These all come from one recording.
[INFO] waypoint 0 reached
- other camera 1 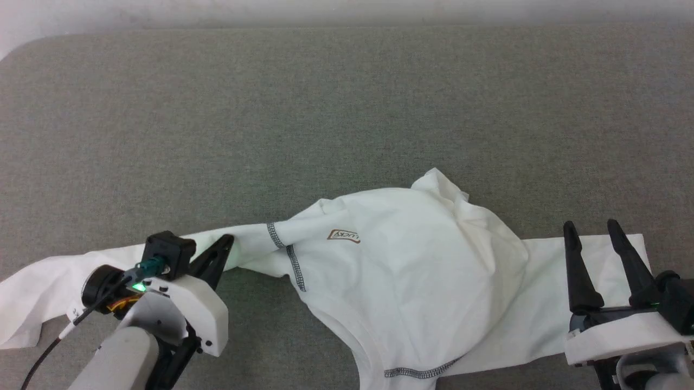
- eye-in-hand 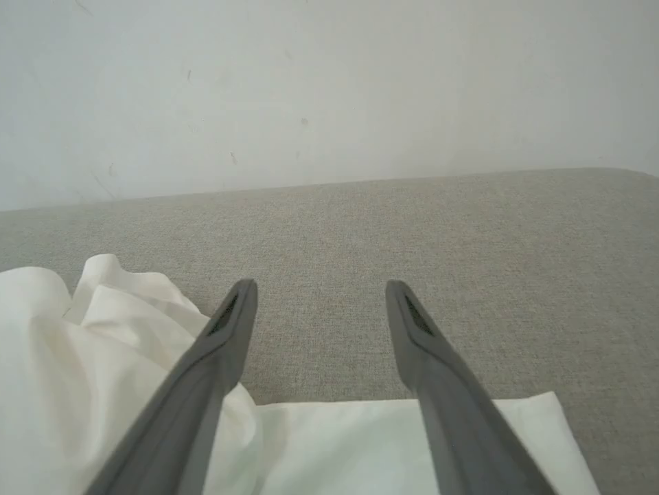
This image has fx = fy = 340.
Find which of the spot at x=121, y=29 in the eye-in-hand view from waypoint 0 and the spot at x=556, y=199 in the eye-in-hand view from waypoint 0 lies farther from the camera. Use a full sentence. Measured from the camera, the farther of the spot at x=121, y=29 in the eye-in-hand view from waypoint 0 and the spot at x=556, y=199 in the eye-in-hand view from waypoint 0 is the spot at x=121, y=29 in the eye-in-hand view from waypoint 0.
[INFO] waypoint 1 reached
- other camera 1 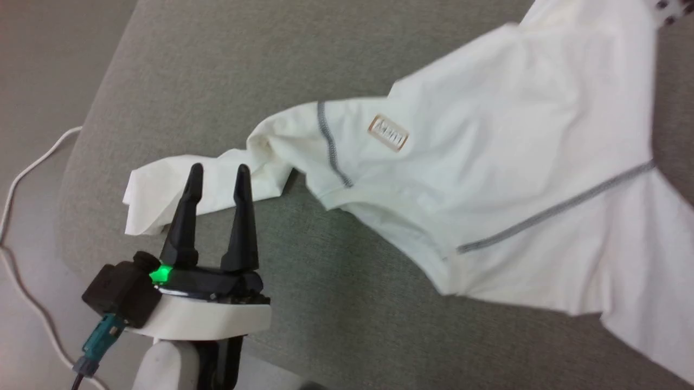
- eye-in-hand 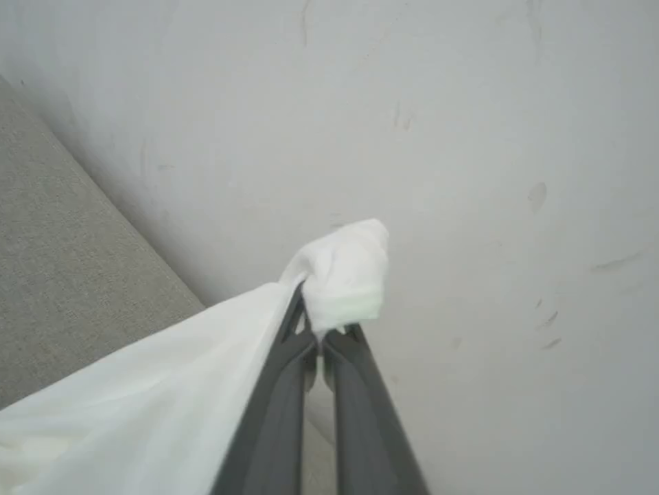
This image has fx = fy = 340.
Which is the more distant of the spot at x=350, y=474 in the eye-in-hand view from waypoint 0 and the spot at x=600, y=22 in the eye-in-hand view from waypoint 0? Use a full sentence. Comparing how far the spot at x=350, y=474 in the eye-in-hand view from waypoint 0 and the spot at x=600, y=22 in the eye-in-hand view from waypoint 0 are from the camera, the farther is the spot at x=600, y=22 in the eye-in-hand view from waypoint 0.
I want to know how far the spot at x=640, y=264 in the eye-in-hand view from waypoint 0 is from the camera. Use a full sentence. Seen from the camera, the spot at x=640, y=264 in the eye-in-hand view from waypoint 0 lies at a depth of 9.9 inches.
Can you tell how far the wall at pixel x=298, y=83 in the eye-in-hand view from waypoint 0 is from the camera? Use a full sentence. From the look of it, the wall at pixel x=298, y=83 in the eye-in-hand view from waypoint 0 is 18.1 inches from the camera.
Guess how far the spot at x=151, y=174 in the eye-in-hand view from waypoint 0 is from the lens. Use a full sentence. The camera sees the spot at x=151, y=174 in the eye-in-hand view from waypoint 0 at a depth of 22.5 inches.
